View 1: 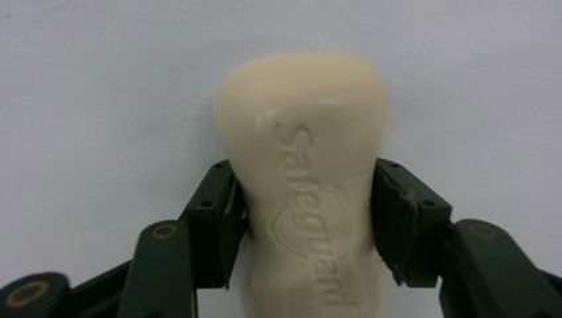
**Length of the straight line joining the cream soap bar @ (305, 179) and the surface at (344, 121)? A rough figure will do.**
Somewhere around 2cm.

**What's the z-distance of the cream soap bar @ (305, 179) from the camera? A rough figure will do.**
Its depth is about 8cm.

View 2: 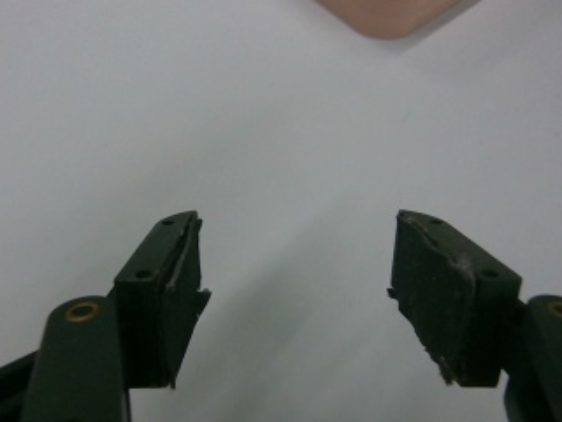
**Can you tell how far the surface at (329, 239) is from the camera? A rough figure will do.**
The depth is 15cm.

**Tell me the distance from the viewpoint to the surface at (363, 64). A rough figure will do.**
The camera is 19cm from the surface at (363, 64).

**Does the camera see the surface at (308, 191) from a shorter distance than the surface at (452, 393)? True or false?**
False

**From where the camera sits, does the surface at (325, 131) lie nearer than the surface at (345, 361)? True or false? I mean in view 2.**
False

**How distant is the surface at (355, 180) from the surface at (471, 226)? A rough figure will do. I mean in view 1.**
I'd say 3cm.

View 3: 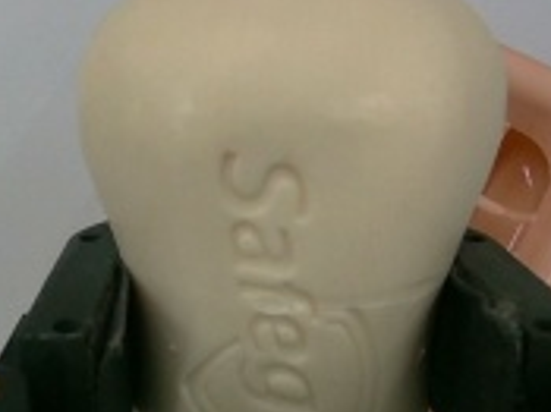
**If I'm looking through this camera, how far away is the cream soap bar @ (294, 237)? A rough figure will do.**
Maybe 7cm.

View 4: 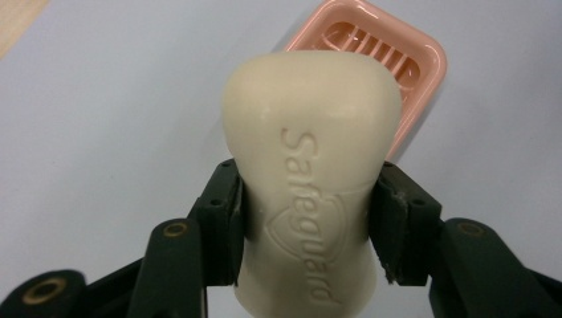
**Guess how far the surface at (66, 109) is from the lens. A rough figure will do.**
About 21cm.

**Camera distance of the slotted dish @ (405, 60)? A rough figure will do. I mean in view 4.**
Estimated at 18cm.

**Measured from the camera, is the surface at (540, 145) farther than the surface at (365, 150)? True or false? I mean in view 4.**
True

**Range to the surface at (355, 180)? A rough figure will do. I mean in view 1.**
8cm or so.

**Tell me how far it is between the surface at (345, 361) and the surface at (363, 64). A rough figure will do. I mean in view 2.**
They're about 14cm apart.

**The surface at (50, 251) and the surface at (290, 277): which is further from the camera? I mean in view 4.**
My answer is the surface at (50, 251).

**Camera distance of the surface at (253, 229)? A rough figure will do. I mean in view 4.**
Its depth is about 9cm.

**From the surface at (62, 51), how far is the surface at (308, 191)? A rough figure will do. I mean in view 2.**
14cm

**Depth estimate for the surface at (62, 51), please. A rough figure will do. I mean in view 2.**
Close to 19cm.

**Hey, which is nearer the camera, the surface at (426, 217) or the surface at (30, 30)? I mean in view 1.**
Going with the surface at (426, 217).

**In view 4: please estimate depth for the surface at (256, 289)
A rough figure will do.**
9cm, roughly.

